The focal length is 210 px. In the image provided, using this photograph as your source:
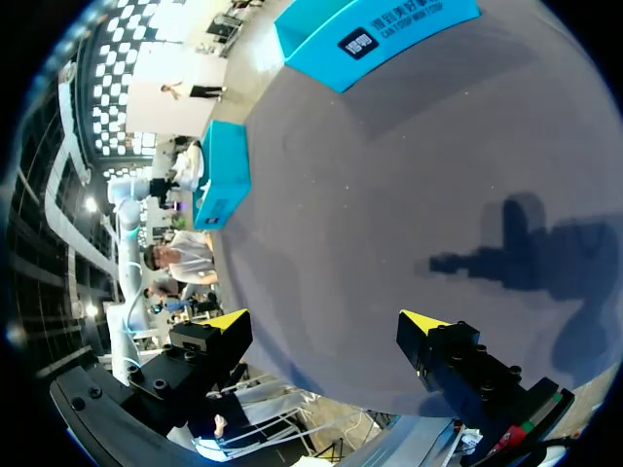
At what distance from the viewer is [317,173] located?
0.398 meters

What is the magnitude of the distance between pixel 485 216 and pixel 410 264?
0.417ft

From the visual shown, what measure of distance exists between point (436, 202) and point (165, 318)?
6.631m

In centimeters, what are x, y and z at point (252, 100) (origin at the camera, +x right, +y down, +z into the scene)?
(-113.6, -217.0, 252.4)

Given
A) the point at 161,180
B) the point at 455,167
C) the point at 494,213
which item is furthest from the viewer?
the point at 161,180

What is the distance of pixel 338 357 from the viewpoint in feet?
1.253

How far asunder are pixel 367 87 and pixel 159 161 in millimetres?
8515

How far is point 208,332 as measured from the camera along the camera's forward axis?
0.230 feet

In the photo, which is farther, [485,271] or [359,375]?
[359,375]

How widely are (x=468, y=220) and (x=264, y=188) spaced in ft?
1.663

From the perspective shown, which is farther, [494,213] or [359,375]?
[359,375]

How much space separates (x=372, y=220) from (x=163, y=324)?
661.1 centimetres

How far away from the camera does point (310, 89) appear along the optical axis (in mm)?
404

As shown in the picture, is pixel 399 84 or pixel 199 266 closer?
pixel 399 84

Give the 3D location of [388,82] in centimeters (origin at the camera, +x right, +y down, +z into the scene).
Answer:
(11.0, -27.2, 26.5)

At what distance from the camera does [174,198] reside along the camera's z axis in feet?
20.984

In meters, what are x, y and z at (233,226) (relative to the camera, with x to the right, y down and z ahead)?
(-0.359, -0.051, 0.743)

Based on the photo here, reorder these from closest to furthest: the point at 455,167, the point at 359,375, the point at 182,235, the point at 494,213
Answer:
the point at 494,213, the point at 455,167, the point at 359,375, the point at 182,235

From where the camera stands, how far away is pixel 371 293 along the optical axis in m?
0.324

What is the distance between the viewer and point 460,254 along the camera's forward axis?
0.728 feet

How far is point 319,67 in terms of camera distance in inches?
10.35

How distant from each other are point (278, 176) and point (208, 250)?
146.3 cm

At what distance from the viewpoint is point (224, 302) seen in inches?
36.57
